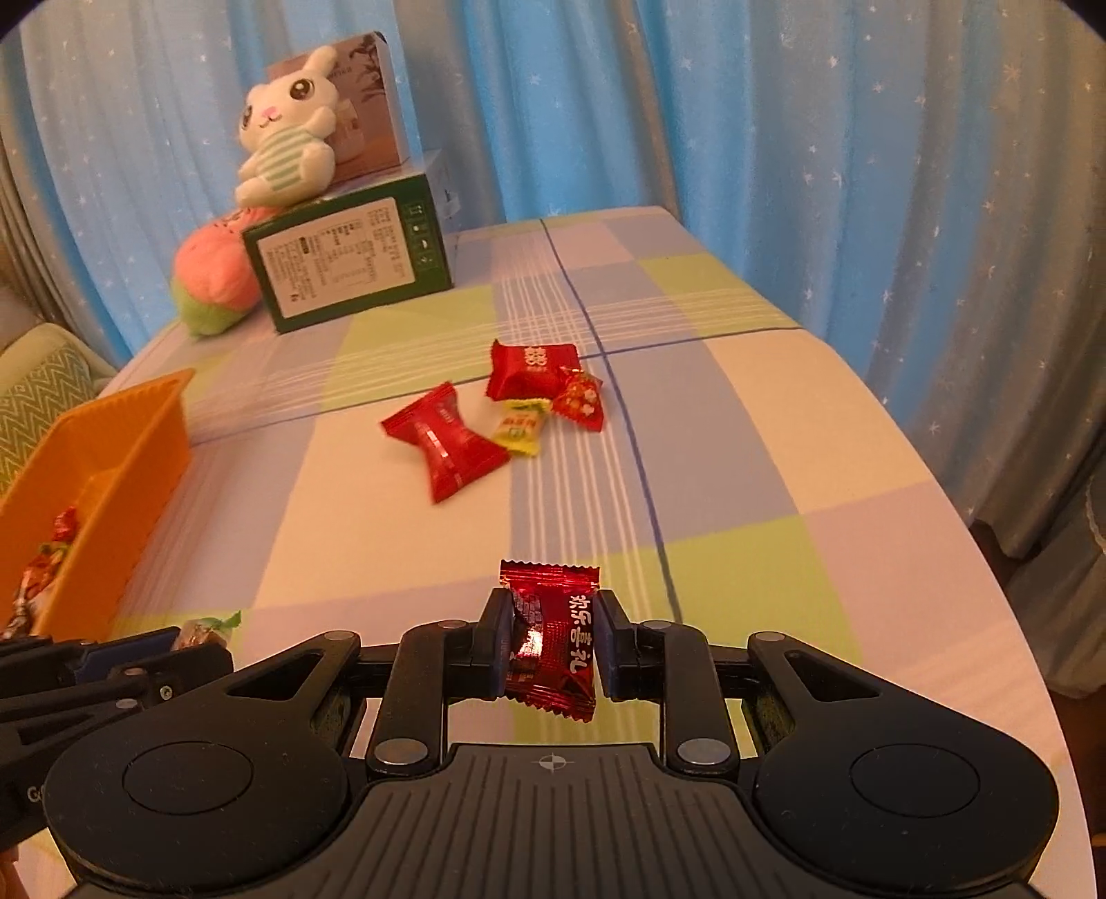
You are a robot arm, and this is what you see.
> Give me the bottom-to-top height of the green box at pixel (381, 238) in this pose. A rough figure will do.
13 cm
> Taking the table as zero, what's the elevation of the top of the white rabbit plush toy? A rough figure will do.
27 cm
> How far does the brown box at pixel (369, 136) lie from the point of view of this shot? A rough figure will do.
49 cm
